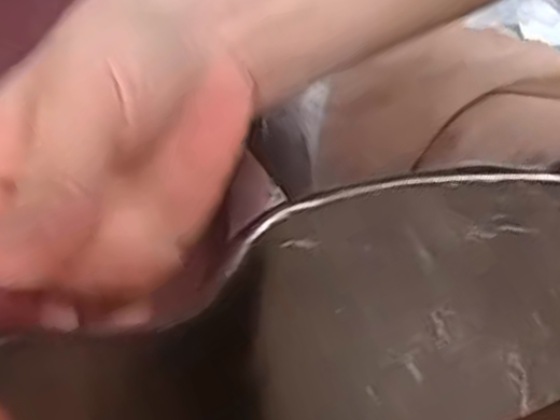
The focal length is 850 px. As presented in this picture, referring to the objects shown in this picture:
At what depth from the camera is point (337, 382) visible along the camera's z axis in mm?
250

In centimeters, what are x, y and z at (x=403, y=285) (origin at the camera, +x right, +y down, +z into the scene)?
(3.5, 2.2, 25.5)

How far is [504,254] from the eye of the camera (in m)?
0.258

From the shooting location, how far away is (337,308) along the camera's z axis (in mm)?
251

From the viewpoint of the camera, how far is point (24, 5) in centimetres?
43.3

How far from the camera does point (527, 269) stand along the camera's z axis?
0.848 ft

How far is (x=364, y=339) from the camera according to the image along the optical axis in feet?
0.829

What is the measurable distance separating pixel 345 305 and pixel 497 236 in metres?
0.048

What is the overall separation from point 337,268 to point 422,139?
0.227 meters

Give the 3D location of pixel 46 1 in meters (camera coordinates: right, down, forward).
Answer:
(-0.120, -0.108, 0.436)

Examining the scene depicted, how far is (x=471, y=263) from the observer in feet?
0.844

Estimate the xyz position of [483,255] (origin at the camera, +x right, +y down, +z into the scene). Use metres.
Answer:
(0.058, 0.014, 0.258)

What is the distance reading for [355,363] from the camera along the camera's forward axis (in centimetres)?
25.2

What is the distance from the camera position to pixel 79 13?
0.765 ft

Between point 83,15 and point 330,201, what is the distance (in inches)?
3.45

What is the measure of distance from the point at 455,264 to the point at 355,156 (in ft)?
0.684
